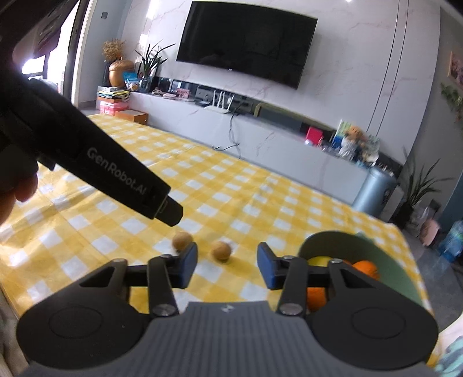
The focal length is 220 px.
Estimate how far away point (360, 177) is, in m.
1.48
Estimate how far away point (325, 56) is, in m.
1.41
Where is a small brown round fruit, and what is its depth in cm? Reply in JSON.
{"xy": [182, 238], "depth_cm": 26.0}
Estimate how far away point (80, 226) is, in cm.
24.7
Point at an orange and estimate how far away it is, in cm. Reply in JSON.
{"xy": [372, 267], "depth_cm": 20.3}
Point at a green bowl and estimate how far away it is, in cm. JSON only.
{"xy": [351, 248], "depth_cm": 25.1}
